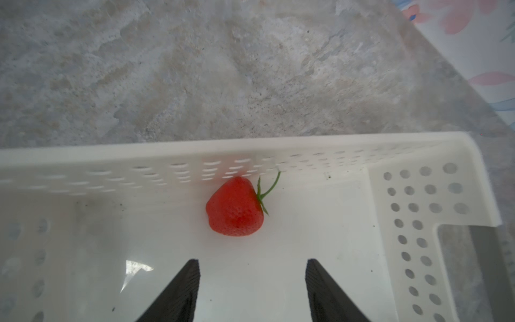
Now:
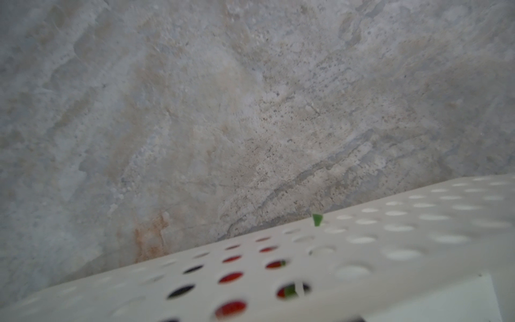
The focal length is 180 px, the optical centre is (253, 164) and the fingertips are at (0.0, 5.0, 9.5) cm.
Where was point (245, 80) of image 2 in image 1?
[240, 81]
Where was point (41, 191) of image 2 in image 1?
[81, 126]
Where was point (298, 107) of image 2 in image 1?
[273, 105]
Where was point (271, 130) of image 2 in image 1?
[254, 116]
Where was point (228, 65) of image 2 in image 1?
[229, 69]
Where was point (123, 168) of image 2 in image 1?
[148, 121]
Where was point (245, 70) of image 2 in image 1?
[241, 74]
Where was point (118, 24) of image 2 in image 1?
[155, 24]
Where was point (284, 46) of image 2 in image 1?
[267, 65]
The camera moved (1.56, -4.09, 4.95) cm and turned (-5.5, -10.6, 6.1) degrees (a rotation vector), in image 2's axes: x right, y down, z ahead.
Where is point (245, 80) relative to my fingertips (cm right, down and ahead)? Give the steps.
In image 1: (240, 81)
Lens distortion: small, but non-square pixels can throw off triangulation
Depth ≈ 11.8 cm
Right of the camera ≈ -0.5 cm
Down from the camera ≈ -5.1 cm
From the fingertips = (right, down, depth) - fingertips = (-0.5, -5.1, 11.8) - (0.0, 5.0, 9.5) = (-0.5, -10.1, 2.3) cm
Would the fingertips close on that exact spot? no
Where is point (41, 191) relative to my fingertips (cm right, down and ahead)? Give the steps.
In image 1: (81, 126)
Lens distortion: small
Without the rotation = (81, 126) rotated by (5.5, 10.6, -6.1) degrees = (130, 129)
Disparity in x = 130 - 41 = 89 px
Pixels from centre = 130 - 253 = -123 px
Depth = (focal length × move right - pixels from centre × move ahead) / disparity = (180 × 1.56 - (-123) × 4.95) / 89 = (280.8 - (-608.85)) / 89 = 889.65 / 89 = 10.0 cm
Right of the camera = (x - centre x) × depth / focal length = (41 - 253) × 10.0 / 180 = -11.8 cm
Down from the camera = (y - centre y) × depth / focal length = (191 - 164) × 10.0 / 180 = 1.5 cm
From the fingertips = (right, down, depth) - fingertips = (-11.8, 1.5, 10.0) - (0.0, 5.0, 9.5) = (-11.8, -3.5, 0.5) cm
Would the fingertips close on that exact spot? no
